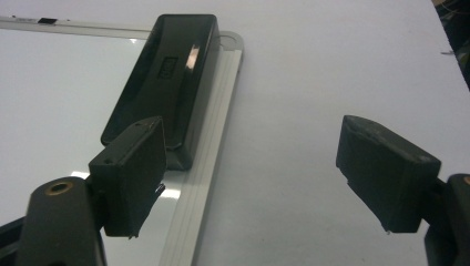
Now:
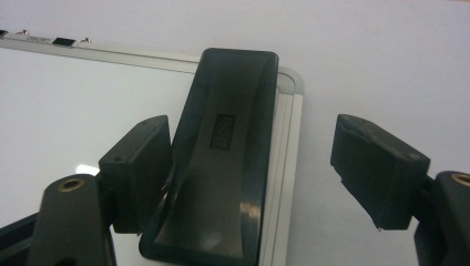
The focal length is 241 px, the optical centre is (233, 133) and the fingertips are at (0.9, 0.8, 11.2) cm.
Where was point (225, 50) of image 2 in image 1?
[174, 15]
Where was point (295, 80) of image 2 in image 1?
[236, 39]
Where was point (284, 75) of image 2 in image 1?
[227, 37]
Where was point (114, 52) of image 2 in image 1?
[88, 27]
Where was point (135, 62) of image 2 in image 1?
[106, 34]
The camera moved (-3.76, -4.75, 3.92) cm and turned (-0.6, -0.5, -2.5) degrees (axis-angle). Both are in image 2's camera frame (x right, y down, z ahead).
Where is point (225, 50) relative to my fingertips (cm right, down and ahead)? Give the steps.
Same point in image 1: (174, 15)
Lens distortion: small
Corrected for the turn = (174, 15) rotated by (0.6, 0.5, 2.5) degrees = (181, 10)
Disparity in x = 181 - 225 = -44 px
Pixels from centre = 181 - 233 = -52 px
Depth = (focal length × move right - pixels from centre × move ahead) / disparity = (241 × (-3.76) - (-52) × 3.92) / (-44) = (-906.16 - (-203.84)) / (-44) = -702.32 / (-44) = 16.0 cm
Right of the camera = (x - centre x) × depth / focal length = (225 - 233) × 16.0 / 241 = -0.5 cm
Down from the camera = (y - centre y) × depth / focal length = (50 - 133) × 16.0 / 241 = -5.5 cm
Offset = (right, down, depth) - fingertips = (-0.5, -5.5, 16.0) - (0.9, 0.8, 11.2) = (-1.4, -6.3, 4.8) cm
Between the fingers? no
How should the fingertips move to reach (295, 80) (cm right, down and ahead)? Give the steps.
Same point in image 1: (236, 39)
Lens distortion: small
Corrected for the turn = (236, 39) rotated by (0.6, 0.5, 2.5) degrees = (242, 36)
Disparity in x = 242 - 295 = -53 px
Pixels from centre = 242 - 233 = 9 px
Depth = (focal length × move right - pixels from centre × move ahead) / disparity = (241 × (-3.76) - 9 × 3.92) / (-53) = (-906.16 - 35.28) / (-53) = -941.44 / (-53) = 17.8 cm
Right of the camera = (x - centre x) × depth / focal length = (295 - 233) × 17.8 / 241 = 4.6 cm
Down from the camera = (y - centre y) × depth / focal length = (80 - 133) × 17.8 / 241 = -3.9 cm
Offset = (right, down, depth) - fingertips = (4.6, -3.9, 17.8) - (0.9, 0.8, 11.2) = (3.7, -4.7, 6.6) cm
Between the fingers? no
